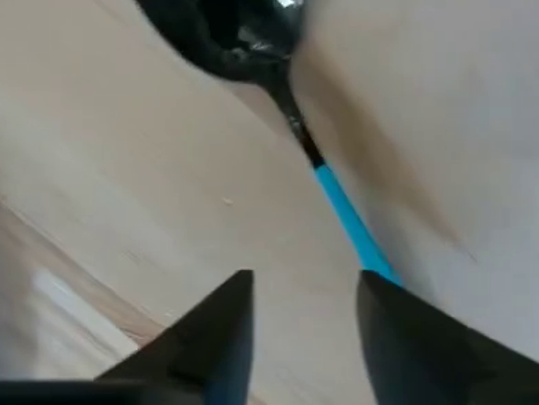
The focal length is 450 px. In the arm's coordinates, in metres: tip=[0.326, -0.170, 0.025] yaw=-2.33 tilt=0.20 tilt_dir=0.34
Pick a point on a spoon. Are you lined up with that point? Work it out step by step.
Spoon: at (267, 47)
Spot straight below the gripper: (324, 250)
Offset right in the picture ≈ -0.017 m
Offset up in the picture ≈ 0.060 m
Picture right, in the arm's axes = (cos(yaw), sin(yaw)) = (cos(-2.33), sin(-2.33)) = (-0.688, -0.725)
Picture up, in the arm's axes = (-sin(yaw), cos(yaw)) = (0.725, -0.688)
Move = offset right · picture right + offset up · picture up = -0.017 · (-0.688, -0.725) + 0.060 · (0.725, -0.688) = (0.055, -0.029) m
Goal = tip + move = (0.326, -0.170) + (0.055, -0.029) = (0.381, -0.199) m
Distance to move = √(0.055² + (-0.029)²) = 0.062 m
Lined up (within 0.02 m)? 0.062 ≥ 0.02, so no
